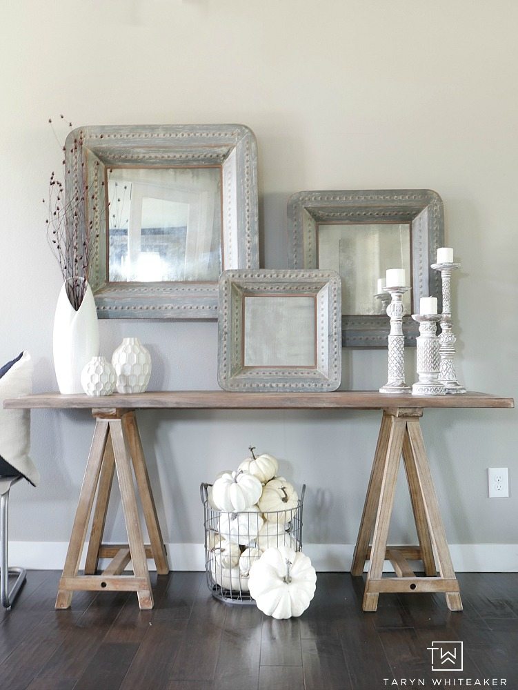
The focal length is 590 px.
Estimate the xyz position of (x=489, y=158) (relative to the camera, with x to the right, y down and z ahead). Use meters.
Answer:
(0.84, -0.68, 2.13)

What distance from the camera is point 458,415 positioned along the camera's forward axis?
2148 millimetres

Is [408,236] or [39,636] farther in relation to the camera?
[408,236]

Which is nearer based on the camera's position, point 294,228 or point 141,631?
point 141,631

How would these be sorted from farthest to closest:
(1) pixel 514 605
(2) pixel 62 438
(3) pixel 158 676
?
(2) pixel 62 438 → (1) pixel 514 605 → (3) pixel 158 676

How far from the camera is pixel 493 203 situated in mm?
2133

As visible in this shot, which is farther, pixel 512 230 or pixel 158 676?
pixel 512 230

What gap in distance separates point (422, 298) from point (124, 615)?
1.35 meters

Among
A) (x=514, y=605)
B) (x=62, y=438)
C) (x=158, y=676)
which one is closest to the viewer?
(x=158, y=676)

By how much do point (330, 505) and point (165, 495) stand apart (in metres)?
0.60

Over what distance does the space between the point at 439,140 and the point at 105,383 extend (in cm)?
146

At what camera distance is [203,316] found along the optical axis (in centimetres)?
209

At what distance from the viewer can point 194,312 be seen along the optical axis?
2090 millimetres

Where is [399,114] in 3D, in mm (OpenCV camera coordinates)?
(513, -841, 2143)

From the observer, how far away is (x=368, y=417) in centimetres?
215

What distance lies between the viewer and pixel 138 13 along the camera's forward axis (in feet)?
7.10

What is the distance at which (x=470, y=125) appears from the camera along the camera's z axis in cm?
214

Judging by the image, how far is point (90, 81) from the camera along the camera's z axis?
217cm

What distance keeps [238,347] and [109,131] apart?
0.89 meters

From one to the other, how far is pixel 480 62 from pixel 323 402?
139 cm

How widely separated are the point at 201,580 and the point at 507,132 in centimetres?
194

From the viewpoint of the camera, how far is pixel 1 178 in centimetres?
218

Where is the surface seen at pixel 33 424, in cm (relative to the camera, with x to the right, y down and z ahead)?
(-84, 29, 218)
